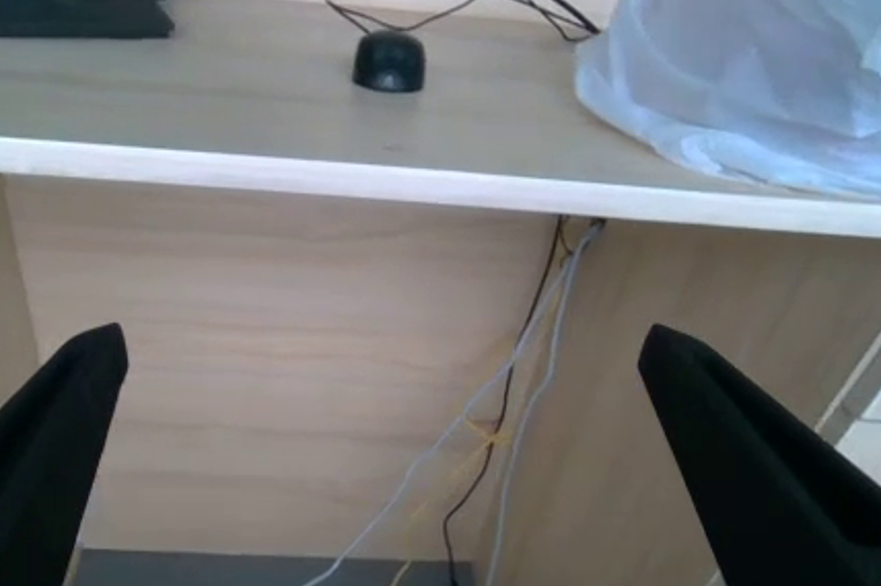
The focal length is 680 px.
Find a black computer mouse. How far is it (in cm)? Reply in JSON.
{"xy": [392, 54], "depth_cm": 46.9}
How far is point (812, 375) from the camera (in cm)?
49.9
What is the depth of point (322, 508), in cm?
122.6
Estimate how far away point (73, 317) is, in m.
0.951
